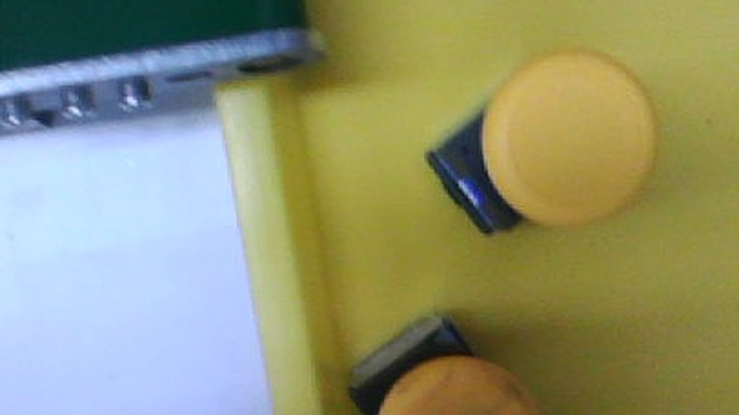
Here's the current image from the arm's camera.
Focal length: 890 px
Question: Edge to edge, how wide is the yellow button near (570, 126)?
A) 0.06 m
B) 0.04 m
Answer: B

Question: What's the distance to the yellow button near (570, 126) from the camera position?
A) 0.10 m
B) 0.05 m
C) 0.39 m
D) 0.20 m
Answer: D

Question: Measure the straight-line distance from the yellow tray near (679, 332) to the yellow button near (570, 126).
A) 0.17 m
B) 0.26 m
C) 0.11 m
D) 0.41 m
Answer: C

